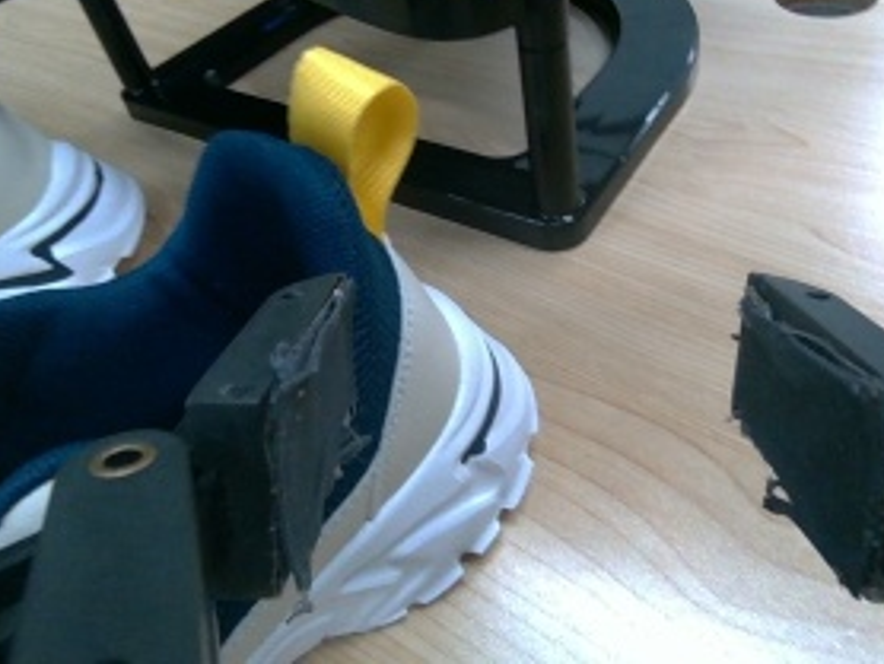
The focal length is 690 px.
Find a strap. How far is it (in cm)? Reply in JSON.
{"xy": [354, 106], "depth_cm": 12.9}
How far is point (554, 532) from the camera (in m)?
0.18
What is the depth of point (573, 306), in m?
0.23
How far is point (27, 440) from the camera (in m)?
0.14
